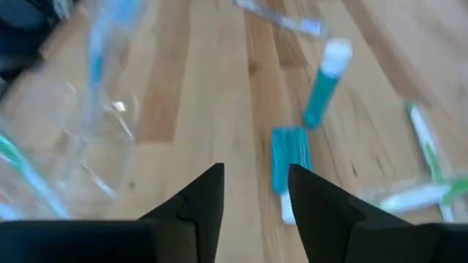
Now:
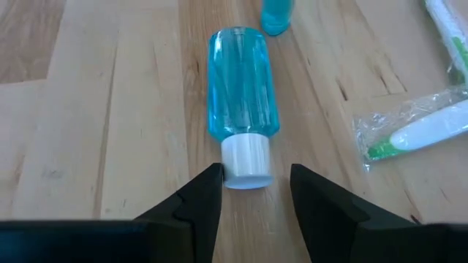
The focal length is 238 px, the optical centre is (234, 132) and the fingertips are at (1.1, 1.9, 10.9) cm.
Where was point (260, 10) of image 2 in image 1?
[304, 110]
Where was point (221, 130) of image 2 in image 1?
[281, 187]
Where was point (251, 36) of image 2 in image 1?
[299, 132]
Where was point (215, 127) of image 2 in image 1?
[277, 185]
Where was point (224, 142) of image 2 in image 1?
[282, 195]
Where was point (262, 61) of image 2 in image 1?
[305, 148]
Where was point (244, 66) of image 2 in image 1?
[293, 149]
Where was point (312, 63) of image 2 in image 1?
[335, 148]
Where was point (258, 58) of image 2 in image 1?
[303, 145]
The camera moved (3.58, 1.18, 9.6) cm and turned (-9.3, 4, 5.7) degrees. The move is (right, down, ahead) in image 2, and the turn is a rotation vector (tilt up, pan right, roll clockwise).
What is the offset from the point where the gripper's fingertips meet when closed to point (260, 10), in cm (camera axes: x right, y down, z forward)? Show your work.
Match in image 1: (304, 110)
Lens distortion: small
With the camera's turn undone = (304, 110) rotated by (9.3, -4, -5.7) degrees = (284, 65)
Shift in y = 65 - 10 = 55 px
Pixels from centre = 65 - 132 = -67 px
Depth = (focal length * move down - pixels from centre * move ahead) / shift = (238 * 1.18 - (-67) * 9.6) / 55 = (280.84 - (-643.2)) / 55 = 924.04 / 55 = 16.8 cm
Right of the camera = (x - centre x) * depth / focal length = (260 - 234) * 16.8 / 238 = 1.8 cm
Down from the camera = (y - centre y) * depth / focal length = (10 - 132) * 16.8 / 238 = -8.6 cm
Offset = (right, down, depth) - fingertips = (1.8, -8.6, 16.8) - (1.1, 1.9, 10.9) = (0.7, -10.5, 5.9) cm
Between the fingers? no
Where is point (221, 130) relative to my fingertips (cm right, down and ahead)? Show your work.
Match in image 1: (281, 187)
Lens distortion: small
With the camera's turn undone = (281, 187) rotated by (9.3, -4, -5.7) degrees = (266, 143)
Shift in x = 266 - 221 = 45 px
Pixels from centre = 266 - 234 = 32 px
Depth = (focal length * move right - pixels from centre * move ahead) / shift = (238 * 3.58 - 32 * 9.6) / 45 = (852.04 - 307.2) / 45 = 544.84 / 45 = 12.1 cm
Right of the camera = (x - centre x) * depth / focal length = (221 - 234) * 12.1 / 238 = -0.7 cm
Down from the camera = (y - centre y) * depth / focal length = (130 - 132) * 12.1 / 238 = -0.1 cm
Offset = (right, down, depth) - fingertips = (-0.7, -0.1, 12.1) - (1.1, 1.9, 10.9) = (-1.8, -2.0, 1.2) cm
Between the fingers? no
